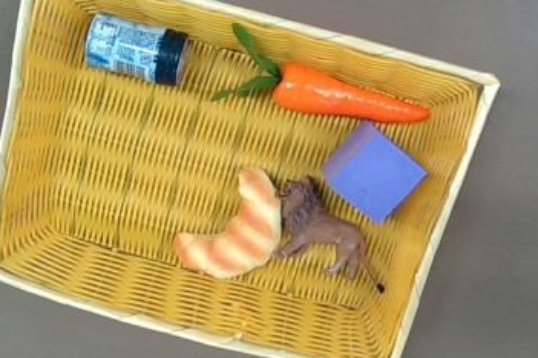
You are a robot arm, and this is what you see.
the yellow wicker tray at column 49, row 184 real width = 38.0 cm.
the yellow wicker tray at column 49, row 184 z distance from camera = 56.0 cm.
